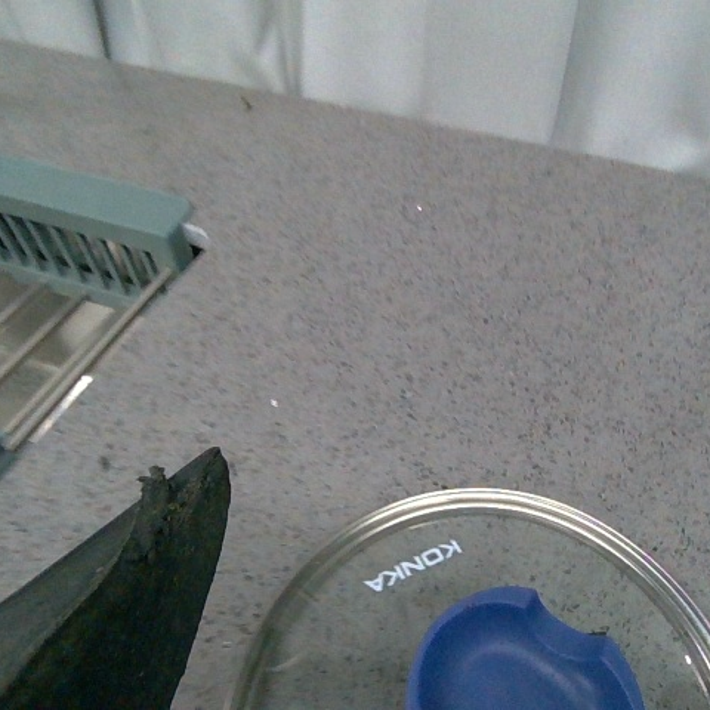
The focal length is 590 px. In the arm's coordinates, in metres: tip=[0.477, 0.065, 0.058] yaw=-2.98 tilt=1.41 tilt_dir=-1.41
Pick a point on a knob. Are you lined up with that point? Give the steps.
Knob: at (521, 657)
Spot straight below the gripper: (451, 655)
Offset right in the image ~ 0.017 m
Offset up in the image ~ 0.000 m
Image right, in the arm's axes = (cos(yaw), sin(yaw)) = (cos(-2.98), sin(-2.98)) = (-0.987, -0.161)
Image up, in the arm's axes = (-sin(yaw), cos(yaw)) = (0.161, -0.987)
Move = offset right * image right + offset up * image up = 0.017 * (-0.987, -0.161) + 0.000 * (0.161, -0.987) = (-0.017, -0.003) m
Target = tip + move = (0.477, 0.065) + (-0.017, -0.003) = (0.460, 0.062) m
Distance to move = sqrt((-0.017)**2 + (-0.003)**2) = 0.017 m
Lined up (within 0.02 m)? 0.017 < 0.02, so yes
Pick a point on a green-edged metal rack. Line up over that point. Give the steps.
Green-edged metal rack: at (48, 296)
Spot straight below the gripper: (451, 655)
Offset right in the image ~ -0.255 m
Offset up in the image ~ 0.267 m
Image right, in the arm's axes = (cos(yaw), sin(yaw)) = (cos(-2.98), sin(-2.98)) = (-0.987, -0.161)
Image up, in the arm's axes = (-sin(yaw), cos(yaw)) = (0.161, -0.987)
Move = offset right * image right + offset up * image up = -0.255 * (-0.987, -0.161) + 0.267 * (0.161, -0.987) = (0.295, -0.222) m
Target = tip + move = (0.477, 0.065) + (0.295, -0.222) = (0.772, -0.157) m
Distance to move = sqrt(0.295**2 + (-0.222)**2) = 0.369 m
Already lined up (within 0.02 m)? 0.369 >= 0.02, so no
